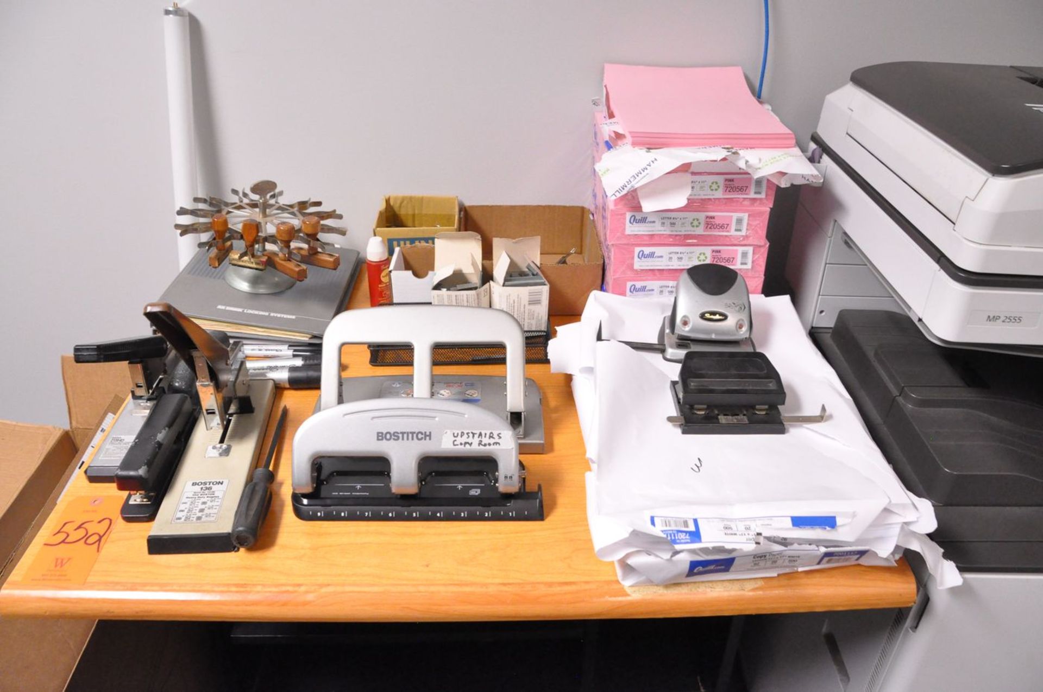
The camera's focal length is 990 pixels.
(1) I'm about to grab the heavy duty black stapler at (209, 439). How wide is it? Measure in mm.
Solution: Around 74mm
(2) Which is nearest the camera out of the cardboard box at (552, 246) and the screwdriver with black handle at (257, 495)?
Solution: The screwdriver with black handle
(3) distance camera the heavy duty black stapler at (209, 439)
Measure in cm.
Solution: Around 105.1cm
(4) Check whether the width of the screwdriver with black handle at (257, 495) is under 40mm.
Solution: Yes
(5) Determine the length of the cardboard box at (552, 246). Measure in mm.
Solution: Around 214mm
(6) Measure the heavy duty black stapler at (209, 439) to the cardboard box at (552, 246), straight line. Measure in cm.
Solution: Around 57.6cm
